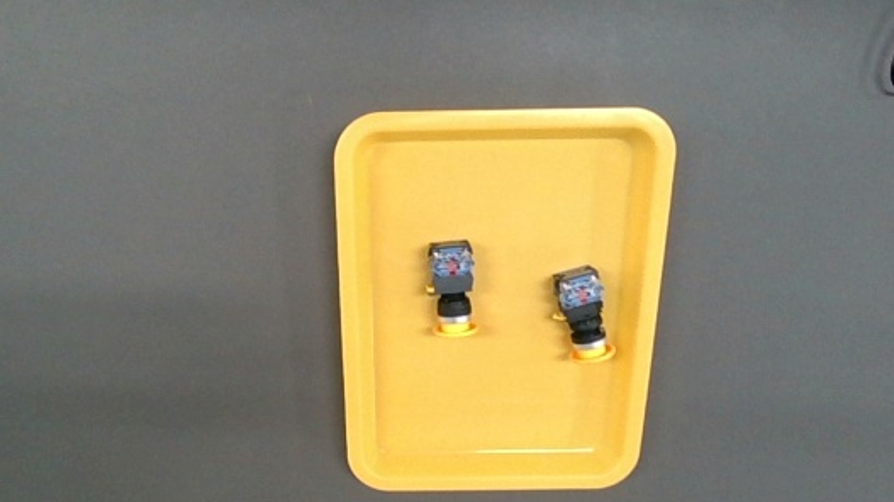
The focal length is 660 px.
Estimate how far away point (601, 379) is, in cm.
59.7
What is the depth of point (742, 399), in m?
0.598
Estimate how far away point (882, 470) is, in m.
0.618
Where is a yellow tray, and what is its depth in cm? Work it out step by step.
Location: (553, 190)
Edge pixels: (503, 110), (510, 488)
Apparent size = sqrt((510 - 503)^2 + (488 - 110)^2) = 378 px
True size ≈ 33.3 cm
Depth = focal length * true size / apparent size = 660 * 33.3 / 378 = 58.1 cm
